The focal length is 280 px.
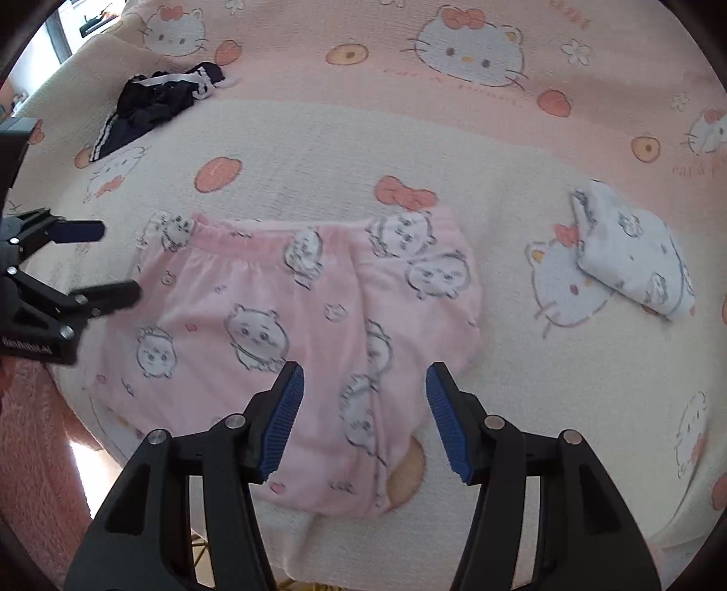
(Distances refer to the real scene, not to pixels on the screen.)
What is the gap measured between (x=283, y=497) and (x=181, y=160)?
0.32 m

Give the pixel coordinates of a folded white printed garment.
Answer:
[636, 259]

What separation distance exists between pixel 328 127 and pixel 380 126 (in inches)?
2.03

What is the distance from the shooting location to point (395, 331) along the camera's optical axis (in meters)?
0.15

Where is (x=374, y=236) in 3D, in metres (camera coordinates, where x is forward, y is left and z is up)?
(0.176, -0.010, 0.041)

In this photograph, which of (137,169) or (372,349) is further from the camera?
(137,169)

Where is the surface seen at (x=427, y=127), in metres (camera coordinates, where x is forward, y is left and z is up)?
(0.236, -0.069, 0.173)

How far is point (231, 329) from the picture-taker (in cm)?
15.2

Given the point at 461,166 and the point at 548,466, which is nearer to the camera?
the point at 548,466

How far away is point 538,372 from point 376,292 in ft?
0.39

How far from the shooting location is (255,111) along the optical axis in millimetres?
255

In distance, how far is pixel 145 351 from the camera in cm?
14.7

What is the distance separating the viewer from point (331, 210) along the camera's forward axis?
19.6cm

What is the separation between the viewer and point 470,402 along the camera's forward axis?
0.09 m

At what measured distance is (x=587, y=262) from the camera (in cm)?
17.2

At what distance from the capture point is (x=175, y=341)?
0.15 meters

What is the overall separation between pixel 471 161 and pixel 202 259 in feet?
0.78

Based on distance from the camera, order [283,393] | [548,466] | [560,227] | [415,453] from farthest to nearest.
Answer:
[560,227], [415,453], [283,393], [548,466]
